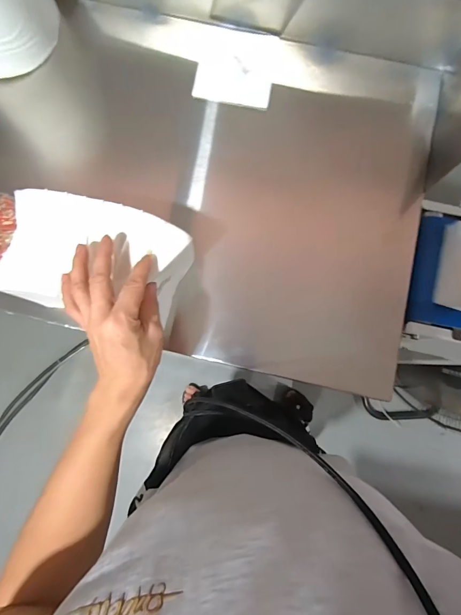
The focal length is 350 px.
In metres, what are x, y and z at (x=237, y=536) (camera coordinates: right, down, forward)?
(0.004, 0.141, 0.215)

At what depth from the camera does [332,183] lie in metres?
0.632

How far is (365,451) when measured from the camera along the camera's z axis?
1.331 m

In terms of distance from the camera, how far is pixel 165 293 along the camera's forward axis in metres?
0.441

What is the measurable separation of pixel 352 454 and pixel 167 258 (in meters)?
1.173

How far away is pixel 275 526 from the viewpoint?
217mm

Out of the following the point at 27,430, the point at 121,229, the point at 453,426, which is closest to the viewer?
the point at 121,229

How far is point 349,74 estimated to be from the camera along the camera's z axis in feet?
2.021

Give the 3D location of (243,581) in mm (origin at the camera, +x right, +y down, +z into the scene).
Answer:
(7, 150, 191)

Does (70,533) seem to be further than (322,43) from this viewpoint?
No

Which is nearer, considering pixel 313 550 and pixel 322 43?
pixel 313 550

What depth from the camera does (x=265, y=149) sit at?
0.672m

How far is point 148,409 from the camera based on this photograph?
4.284 feet

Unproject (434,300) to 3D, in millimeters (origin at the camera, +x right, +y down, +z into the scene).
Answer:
(280, -9, 478)

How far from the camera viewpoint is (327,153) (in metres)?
0.617

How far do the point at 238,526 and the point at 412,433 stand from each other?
124.7cm

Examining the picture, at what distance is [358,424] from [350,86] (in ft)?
3.672

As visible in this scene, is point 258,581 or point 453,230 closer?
point 258,581

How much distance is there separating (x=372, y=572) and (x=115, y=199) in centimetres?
98.7

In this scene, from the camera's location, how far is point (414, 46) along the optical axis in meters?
0.509

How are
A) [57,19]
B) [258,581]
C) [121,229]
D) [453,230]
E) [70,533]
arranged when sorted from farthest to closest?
[57,19], [453,230], [121,229], [70,533], [258,581]

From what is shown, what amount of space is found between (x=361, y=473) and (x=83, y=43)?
1.499m

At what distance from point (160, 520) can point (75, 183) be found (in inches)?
30.12
